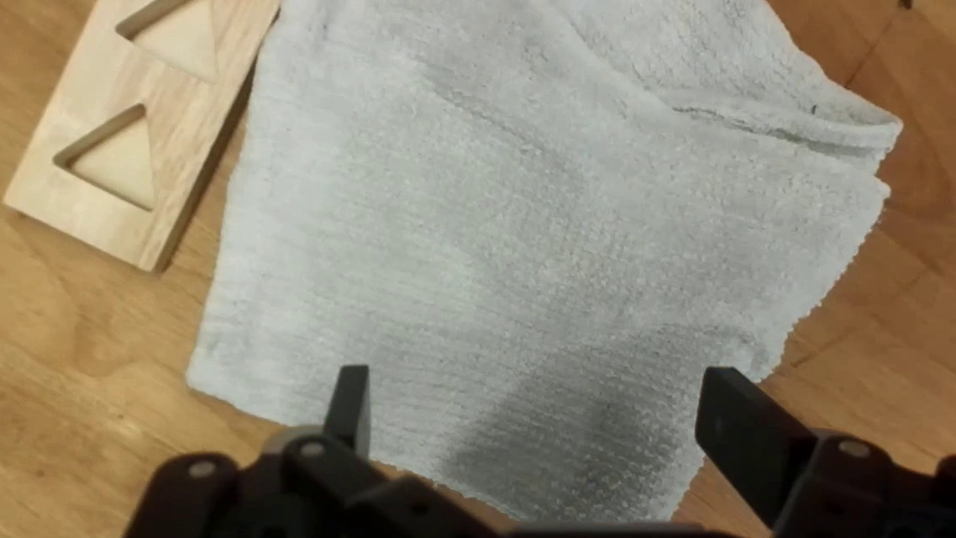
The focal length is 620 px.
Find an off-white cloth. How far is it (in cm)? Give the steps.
Pixel: (558, 192)
Endpoints: (238, 164), (820, 299)
Size in the image = sqrt((820 - 238)^2 + (299 - 164)^2) = 597 px
Real size ≈ 22.5 cm
Distance from the camera = focal length * real size / size in the image = 620 * 22.5 / 597 = 23.4 cm
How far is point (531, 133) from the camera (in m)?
0.222
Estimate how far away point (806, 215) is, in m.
0.230
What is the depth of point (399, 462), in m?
0.240
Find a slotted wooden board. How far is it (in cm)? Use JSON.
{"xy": [121, 155], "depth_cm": 21.7}
